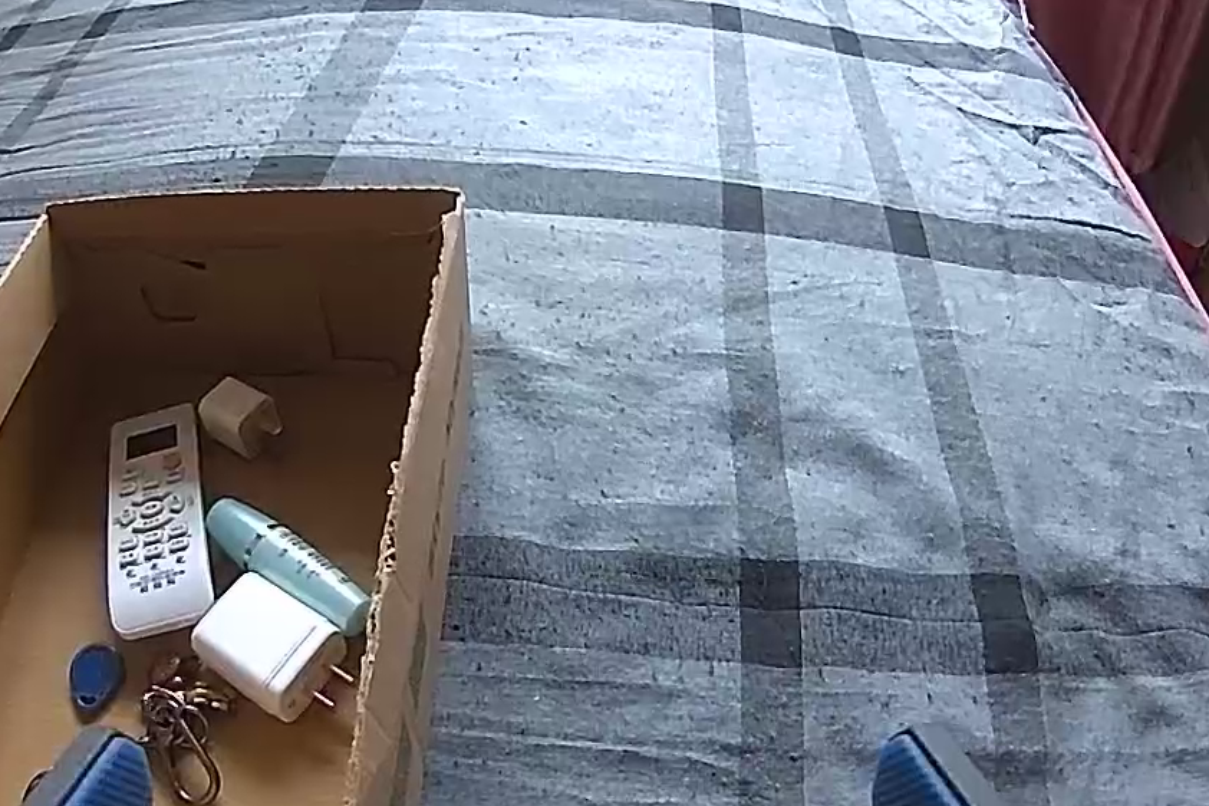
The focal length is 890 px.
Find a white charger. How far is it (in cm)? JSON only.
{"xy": [259, 638], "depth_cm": 33.5}
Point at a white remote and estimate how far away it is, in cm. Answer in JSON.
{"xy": [155, 542], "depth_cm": 36.9}
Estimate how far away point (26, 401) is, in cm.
38.1
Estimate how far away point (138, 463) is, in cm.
40.6
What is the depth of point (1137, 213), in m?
0.567
